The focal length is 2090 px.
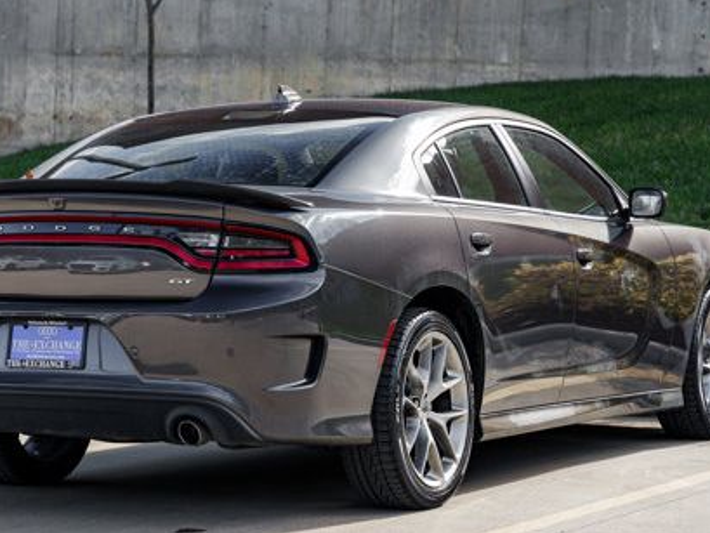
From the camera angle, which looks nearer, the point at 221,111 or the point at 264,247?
the point at 264,247

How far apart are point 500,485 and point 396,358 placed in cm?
126

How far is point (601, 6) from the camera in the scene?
23.0 m

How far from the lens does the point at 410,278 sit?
24.4 ft

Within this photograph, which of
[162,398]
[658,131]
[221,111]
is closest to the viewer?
[162,398]

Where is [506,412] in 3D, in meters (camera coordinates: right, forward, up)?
(0.59, 8.13, -0.57)

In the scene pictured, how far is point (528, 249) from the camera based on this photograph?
8276 millimetres

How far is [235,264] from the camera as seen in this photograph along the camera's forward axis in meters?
7.01

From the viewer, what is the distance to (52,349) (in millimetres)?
7169

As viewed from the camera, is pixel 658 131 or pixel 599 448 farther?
pixel 658 131

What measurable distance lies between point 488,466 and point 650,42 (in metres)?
14.6

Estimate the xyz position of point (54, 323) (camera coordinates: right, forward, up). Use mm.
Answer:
(-1035, 7179, -197)

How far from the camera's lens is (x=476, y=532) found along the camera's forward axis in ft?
23.6

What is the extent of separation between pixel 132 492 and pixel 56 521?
0.81 meters

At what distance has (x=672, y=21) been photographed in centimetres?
2297

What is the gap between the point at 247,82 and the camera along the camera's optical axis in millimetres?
23556

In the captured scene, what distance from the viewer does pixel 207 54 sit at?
23.7m

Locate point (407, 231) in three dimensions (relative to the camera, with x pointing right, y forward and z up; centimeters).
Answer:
(19, 749, 12)

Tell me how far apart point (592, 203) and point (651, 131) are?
38.1 ft

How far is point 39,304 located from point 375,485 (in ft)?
4.50

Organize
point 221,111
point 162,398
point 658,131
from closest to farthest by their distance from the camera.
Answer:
1. point 162,398
2. point 221,111
3. point 658,131

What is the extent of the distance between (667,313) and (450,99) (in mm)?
12813

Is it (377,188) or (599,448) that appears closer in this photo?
(377,188)
